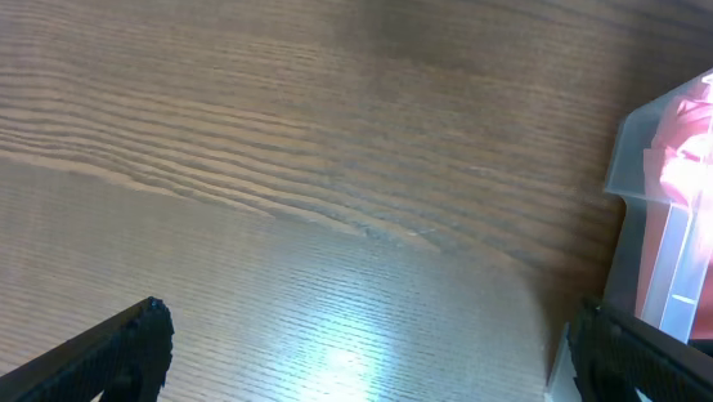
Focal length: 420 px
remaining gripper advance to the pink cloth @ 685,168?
4.4 in.
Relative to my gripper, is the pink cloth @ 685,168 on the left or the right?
Right.
